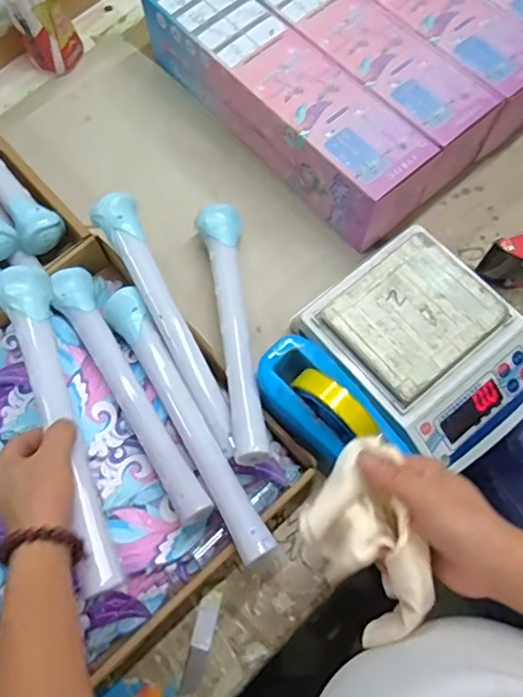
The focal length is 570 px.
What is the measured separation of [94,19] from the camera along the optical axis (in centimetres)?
82.0

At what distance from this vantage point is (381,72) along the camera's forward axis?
636mm

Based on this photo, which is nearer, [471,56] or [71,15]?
[471,56]

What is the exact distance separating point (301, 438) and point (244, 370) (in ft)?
0.278

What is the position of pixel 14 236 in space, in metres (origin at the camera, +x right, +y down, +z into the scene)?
(-0.279, -0.127, 0.627)

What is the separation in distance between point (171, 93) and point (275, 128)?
212 mm

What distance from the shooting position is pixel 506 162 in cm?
72.4

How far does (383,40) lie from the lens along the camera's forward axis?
25.40 inches

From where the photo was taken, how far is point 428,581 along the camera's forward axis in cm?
40.6

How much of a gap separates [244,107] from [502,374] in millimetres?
418

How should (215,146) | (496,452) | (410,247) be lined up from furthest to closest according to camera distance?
(215,146) → (496,452) → (410,247)

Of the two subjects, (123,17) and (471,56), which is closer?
(471,56)

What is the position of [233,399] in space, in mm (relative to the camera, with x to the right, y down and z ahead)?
(-27, 49, 552)

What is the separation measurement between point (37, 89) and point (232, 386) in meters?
0.542

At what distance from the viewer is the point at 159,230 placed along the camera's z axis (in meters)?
0.717

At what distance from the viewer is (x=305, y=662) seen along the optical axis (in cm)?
110.7

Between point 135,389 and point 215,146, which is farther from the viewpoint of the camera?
point 215,146

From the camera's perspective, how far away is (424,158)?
1.963 ft

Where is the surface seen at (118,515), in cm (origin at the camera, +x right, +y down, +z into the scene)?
(-13.8, 16.1, 55.1)

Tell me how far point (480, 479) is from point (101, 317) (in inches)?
18.95

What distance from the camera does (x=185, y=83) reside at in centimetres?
76.2

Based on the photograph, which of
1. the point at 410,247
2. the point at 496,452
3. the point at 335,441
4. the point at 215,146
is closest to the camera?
the point at 335,441

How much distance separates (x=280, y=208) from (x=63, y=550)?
1.534ft
